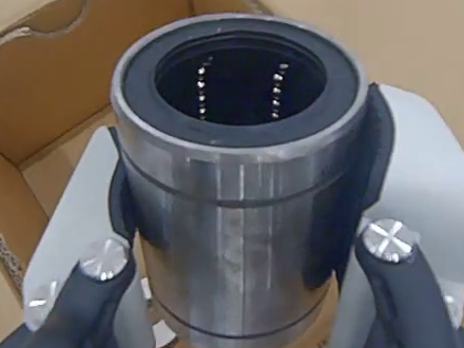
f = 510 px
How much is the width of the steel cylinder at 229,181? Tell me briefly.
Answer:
The steel cylinder at 229,181: about 4.4 centimetres.
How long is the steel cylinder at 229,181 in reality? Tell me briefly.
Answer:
7.9 centimetres, roughly.
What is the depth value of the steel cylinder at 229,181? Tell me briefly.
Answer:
I'd estimate 8.9 centimetres.
